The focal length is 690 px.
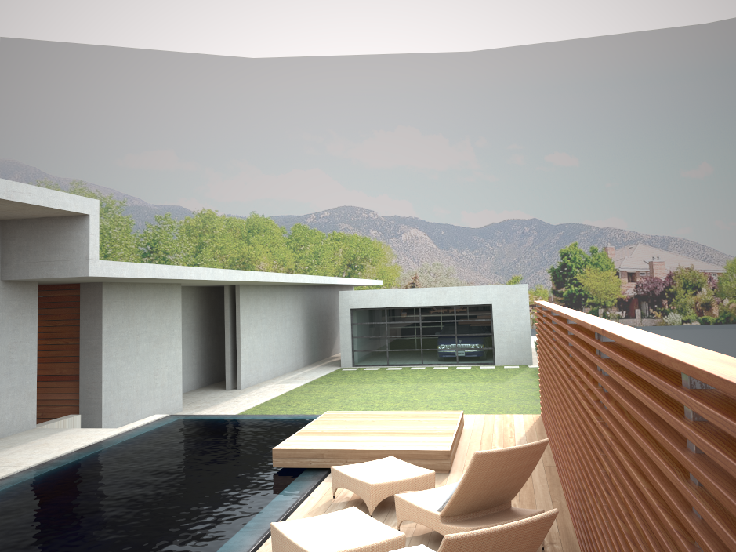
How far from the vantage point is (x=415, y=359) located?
25220 mm

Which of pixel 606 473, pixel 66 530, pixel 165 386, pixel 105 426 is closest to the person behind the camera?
pixel 606 473

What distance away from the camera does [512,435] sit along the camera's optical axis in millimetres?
9445

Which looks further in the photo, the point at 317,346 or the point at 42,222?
the point at 317,346

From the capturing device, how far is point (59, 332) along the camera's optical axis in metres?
14.3

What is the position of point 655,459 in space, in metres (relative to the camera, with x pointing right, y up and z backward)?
(0.92, -0.59, -2.29)

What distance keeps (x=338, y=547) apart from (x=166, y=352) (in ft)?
38.5

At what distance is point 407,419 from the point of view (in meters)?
9.57

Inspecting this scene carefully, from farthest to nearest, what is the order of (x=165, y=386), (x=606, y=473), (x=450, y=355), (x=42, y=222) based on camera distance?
(x=450, y=355) > (x=165, y=386) > (x=42, y=222) > (x=606, y=473)

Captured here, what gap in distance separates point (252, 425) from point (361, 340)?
14.8 meters

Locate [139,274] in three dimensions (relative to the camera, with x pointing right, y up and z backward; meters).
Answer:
(-3.85, 0.03, -11.62)

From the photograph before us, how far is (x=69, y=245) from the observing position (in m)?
10.3

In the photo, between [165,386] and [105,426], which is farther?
[165,386]

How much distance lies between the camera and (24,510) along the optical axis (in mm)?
6822

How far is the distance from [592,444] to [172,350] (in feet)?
43.4

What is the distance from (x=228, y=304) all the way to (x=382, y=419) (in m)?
11.4

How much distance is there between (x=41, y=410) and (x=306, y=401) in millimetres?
6094

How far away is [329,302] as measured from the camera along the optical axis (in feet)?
99.7

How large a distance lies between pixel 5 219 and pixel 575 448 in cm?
902

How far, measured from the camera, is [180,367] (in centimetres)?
1632

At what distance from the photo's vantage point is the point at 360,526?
5.18 metres

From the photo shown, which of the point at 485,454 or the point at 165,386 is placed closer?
the point at 485,454

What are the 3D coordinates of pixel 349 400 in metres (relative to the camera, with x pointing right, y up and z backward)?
(-0.45, -3.04, -17.32)
